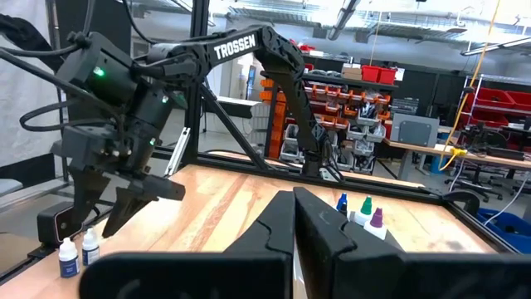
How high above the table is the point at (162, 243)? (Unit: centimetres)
It's 0.0 centimeters up.
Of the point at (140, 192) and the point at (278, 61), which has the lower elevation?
It's the point at (140, 192).
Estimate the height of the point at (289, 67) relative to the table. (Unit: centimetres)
Its height is 29.5 centimeters.
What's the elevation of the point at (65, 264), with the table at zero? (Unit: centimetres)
Its height is 2.3 centimeters.
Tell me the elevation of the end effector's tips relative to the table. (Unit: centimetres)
The tips are 22.3 centimeters up.
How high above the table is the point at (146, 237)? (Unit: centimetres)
It's 0.0 centimeters up.
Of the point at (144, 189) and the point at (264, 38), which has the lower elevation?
The point at (144, 189) is lower.
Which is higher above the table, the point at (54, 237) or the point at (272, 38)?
The point at (272, 38) is higher.
